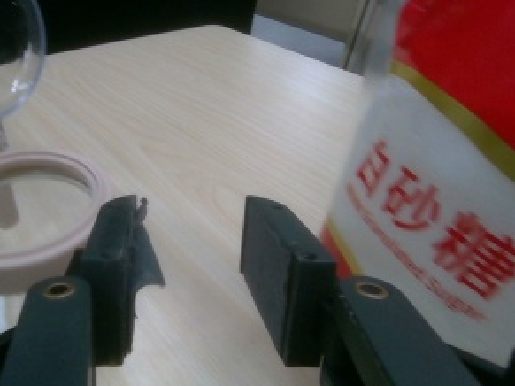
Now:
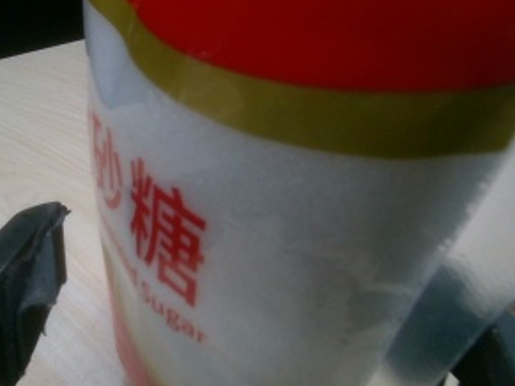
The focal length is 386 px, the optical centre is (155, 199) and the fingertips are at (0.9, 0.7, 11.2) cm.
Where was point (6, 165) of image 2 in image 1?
[170, 148]
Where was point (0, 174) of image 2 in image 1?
[168, 155]
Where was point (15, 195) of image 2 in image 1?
[186, 177]
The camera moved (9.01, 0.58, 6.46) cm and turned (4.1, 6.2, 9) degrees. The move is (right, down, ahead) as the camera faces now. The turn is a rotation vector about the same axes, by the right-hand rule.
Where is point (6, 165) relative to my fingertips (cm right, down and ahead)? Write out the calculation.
Same point in image 1: (170, 148)
Lens distortion: small
With the camera's turn undone = (170, 148) rotated by (-4.1, -6.2, -9) degrees = (122, 177)
Disparity in x = 122 - 6 = 116 px
Pixels from centre = 122 - 155 = -33 px
Depth = (focal length * move right - pixels from centre * move ahead) / disparity = (386 * 9.01 - (-33) * 6.46) / 116 = (3477.86 - (-213.18)) / 116 = 3691.04 / 116 = 31.8 cm
Right of the camera = (x - centre x) * depth / focal length = (6 - 155) * 31.8 / 386 = -12.3 cm
Down from the camera = (y - centre y) * depth / focal length = (165 - 199) * 31.8 / 386 = -2.8 cm
Offset = (right, down, depth) - fingertips = (-12.3, -2.8, 31.8) - (0.9, 0.7, 11.2) = (-13.2, -3.5, 20.6) cm
Is that point where the fingertips would close? no
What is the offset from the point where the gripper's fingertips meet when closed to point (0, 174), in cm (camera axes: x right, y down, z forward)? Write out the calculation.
Same point in image 1: (168, 155)
Lens distortion: small
With the camera's turn undone = (168, 155) rotated by (-4.1, -6.2, -9) degrees = (121, 184)
Disparity in x = 121 - 0 = 121 px
Pixels from centre = 121 - 155 = -34 px
Depth = (focal length * move right - pixels from centre * move ahead) / disparity = (386 * 9.01 - (-34) * 6.46) / 121 = (3477.86 - (-219.64)) / 121 = 3697.5 / 121 = 30.6 cm
Right of the camera = (x - centre x) * depth / focal length = (0 - 155) * 30.6 / 386 = -12.3 cm
Down from the camera = (y - centre y) * depth / focal length = (174 - 199) * 30.6 / 386 = -2.0 cm
Offset = (right, down, depth) - fingertips = (-12.3, -2.0, 30.6) - (0.9, 0.7, 11.2) = (-13.2, -2.7, 19.4) cm
Is that point where the fingertips would close? no
